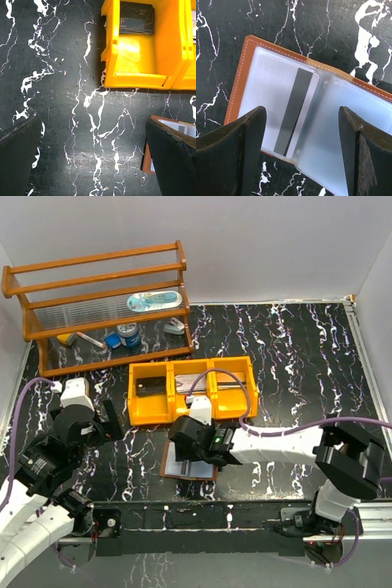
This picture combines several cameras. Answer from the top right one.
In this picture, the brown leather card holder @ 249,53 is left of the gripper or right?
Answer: Left.
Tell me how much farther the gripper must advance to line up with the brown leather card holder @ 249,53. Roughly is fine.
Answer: About 0.05 m.
